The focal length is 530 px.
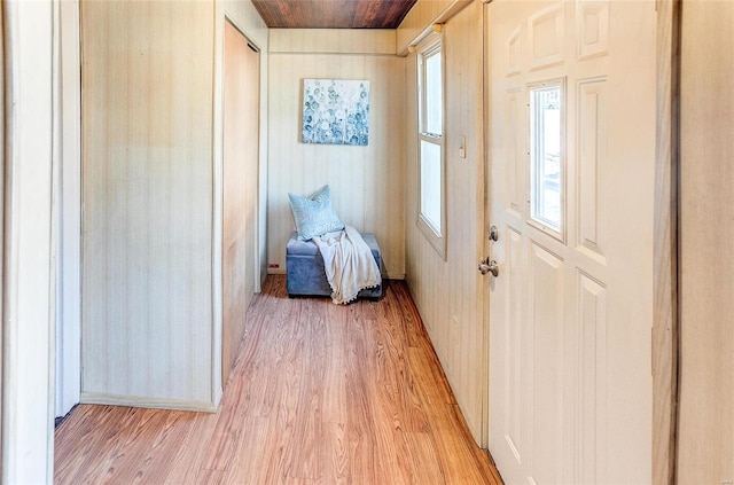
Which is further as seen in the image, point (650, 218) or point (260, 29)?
point (260, 29)

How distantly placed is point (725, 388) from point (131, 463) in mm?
2203

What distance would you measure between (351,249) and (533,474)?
2.84 m

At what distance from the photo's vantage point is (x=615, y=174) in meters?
1.21

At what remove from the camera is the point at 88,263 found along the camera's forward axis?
103 inches

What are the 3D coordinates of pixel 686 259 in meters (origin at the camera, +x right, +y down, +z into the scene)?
(0.53, 0.03, 0.88)

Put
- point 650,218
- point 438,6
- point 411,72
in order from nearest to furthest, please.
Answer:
point 650,218, point 438,6, point 411,72

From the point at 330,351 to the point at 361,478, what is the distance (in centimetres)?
137

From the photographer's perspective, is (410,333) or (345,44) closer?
(410,333)

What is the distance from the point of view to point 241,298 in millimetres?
3502

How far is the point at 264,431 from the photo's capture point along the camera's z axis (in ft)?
8.16

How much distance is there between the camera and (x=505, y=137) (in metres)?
1.99

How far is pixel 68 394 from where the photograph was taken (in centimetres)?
260

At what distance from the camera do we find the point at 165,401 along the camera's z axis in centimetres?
267

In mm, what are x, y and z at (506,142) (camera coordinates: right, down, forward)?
(520, -373, 1983)

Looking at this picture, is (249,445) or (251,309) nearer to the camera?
(249,445)

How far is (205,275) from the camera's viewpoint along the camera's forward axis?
8.61ft

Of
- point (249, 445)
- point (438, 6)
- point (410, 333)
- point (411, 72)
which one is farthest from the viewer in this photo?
point (411, 72)

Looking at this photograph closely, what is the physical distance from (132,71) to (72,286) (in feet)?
3.51

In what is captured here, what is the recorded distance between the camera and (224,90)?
2764 mm

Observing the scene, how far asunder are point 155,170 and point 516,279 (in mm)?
1761

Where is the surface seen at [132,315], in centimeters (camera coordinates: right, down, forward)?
(-117, 36, 264)

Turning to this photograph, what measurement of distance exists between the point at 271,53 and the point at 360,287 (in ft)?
7.68
